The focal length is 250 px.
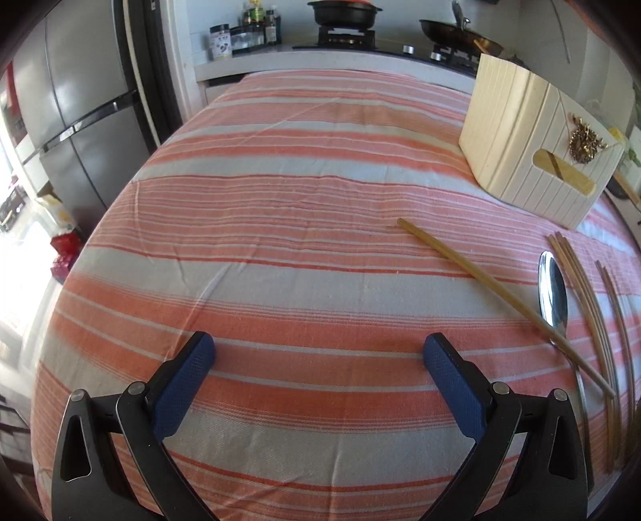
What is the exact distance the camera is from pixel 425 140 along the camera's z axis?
8.84 inches

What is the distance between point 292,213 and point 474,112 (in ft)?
0.740

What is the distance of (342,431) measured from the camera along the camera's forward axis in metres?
0.085

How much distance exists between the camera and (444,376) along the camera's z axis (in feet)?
0.274

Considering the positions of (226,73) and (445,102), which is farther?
(226,73)

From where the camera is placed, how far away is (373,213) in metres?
0.157

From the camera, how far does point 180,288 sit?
12.3 cm

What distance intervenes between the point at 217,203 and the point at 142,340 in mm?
105

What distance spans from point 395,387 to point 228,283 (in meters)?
0.098

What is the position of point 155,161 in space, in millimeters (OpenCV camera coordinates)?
(-176, -113, 209)

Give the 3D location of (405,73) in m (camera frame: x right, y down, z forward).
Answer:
(0.212, -0.465, 0.440)

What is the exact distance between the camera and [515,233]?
151 mm

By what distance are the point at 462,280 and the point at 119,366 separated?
0.200m

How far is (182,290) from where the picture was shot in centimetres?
12.2

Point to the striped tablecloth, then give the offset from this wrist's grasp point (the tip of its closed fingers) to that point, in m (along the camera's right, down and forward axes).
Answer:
(280, 224), offset (-0.023, -0.060, 0.019)

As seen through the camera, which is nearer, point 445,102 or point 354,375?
point 354,375

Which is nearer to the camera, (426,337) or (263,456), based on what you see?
(263,456)

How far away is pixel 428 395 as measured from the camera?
92mm
